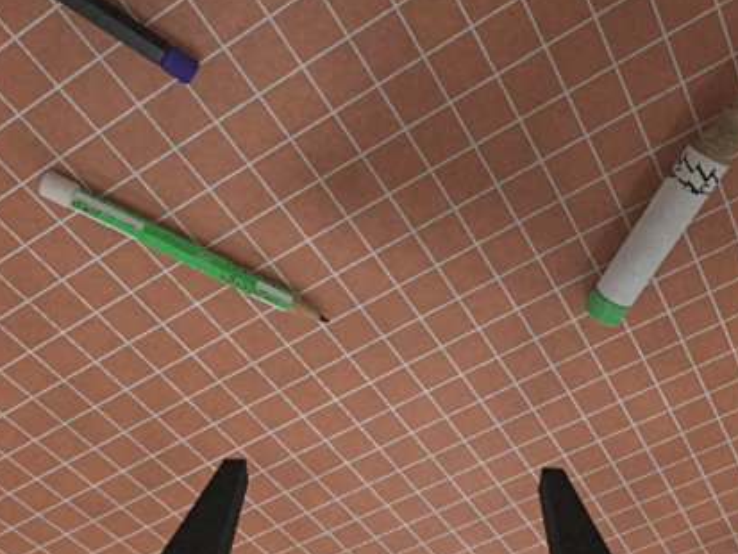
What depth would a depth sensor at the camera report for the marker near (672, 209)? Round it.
Looks like 21 cm.

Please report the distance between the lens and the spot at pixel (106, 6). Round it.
It's about 19 cm away.

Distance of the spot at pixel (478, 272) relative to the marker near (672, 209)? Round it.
They're about 7 cm apart.

